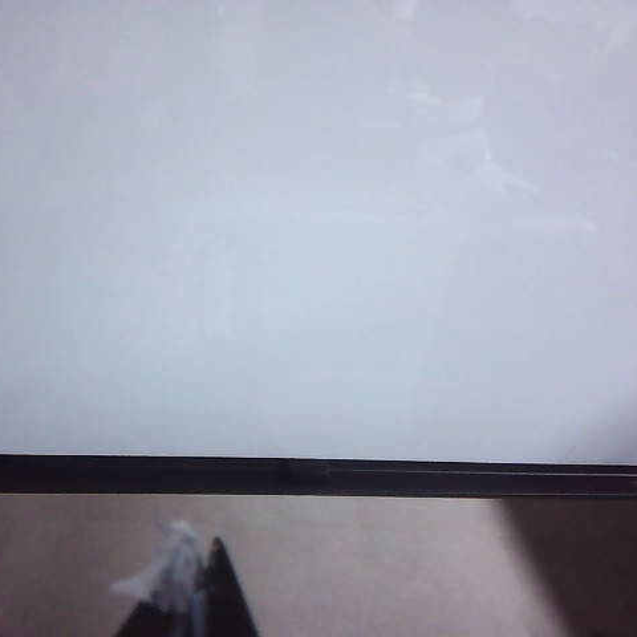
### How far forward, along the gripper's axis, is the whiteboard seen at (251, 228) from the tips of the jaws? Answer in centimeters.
31.7

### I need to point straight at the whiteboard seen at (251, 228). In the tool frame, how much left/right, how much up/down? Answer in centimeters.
0.2 to the right, then 6.2 down

